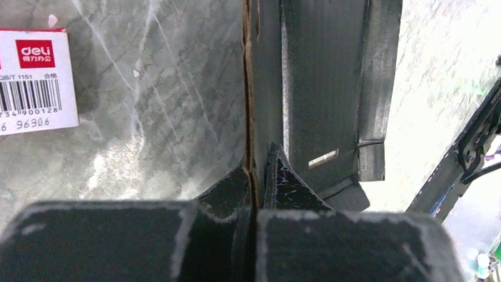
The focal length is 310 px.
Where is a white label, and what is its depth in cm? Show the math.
Pixel: (26, 83)
Edge pixels: (28, 31), (28, 131)
Size in pixels = 131 - 31 = 100 px
Real size ≈ 3.7 cm
Depth = focal length × real size / size in pixels = 310 × 3.7 / 100 = 11.5 cm
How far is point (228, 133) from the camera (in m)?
0.184
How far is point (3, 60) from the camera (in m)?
0.104
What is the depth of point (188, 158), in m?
0.174
